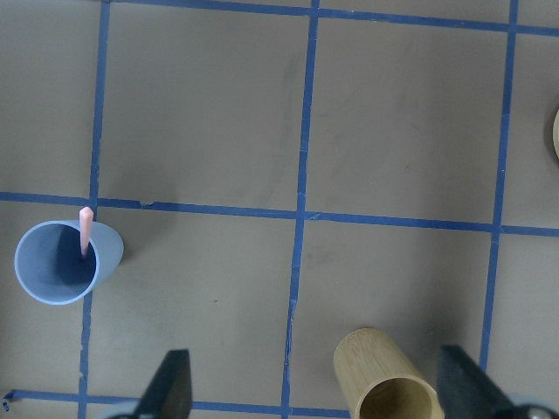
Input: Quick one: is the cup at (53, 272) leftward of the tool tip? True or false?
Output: True.
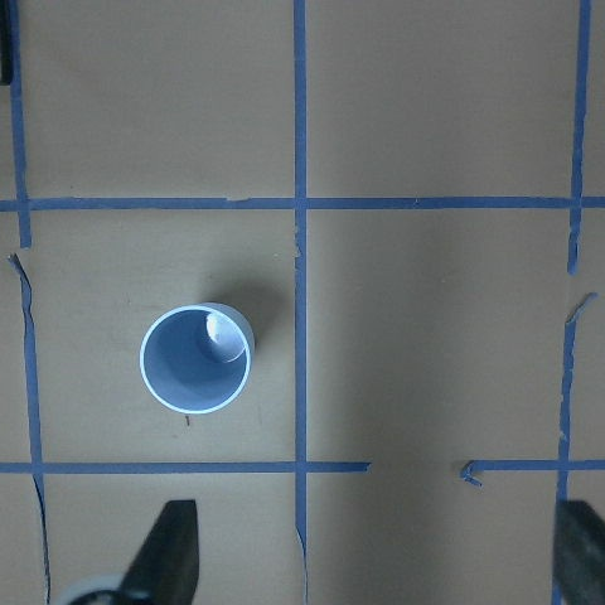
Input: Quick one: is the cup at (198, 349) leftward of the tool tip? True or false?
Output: True.
